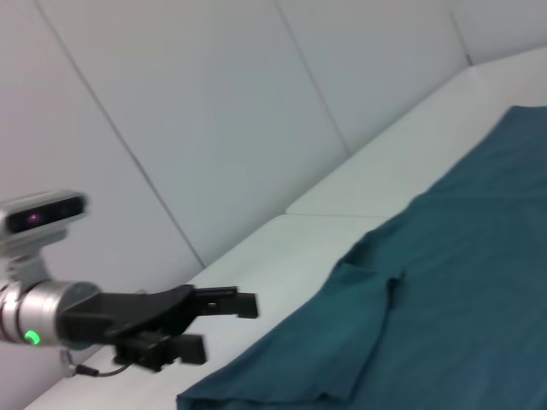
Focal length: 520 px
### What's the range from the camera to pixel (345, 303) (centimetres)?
Somewhere near 55.8 centimetres.

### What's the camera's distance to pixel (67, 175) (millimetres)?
Around 841 millimetres.

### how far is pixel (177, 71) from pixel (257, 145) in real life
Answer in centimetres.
Approximately 20.1 centimetres.

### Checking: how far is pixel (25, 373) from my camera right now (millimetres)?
Maybe 829 millimetres.

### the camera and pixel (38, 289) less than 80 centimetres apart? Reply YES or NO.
YES

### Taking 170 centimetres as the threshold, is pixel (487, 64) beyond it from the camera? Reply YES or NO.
NO

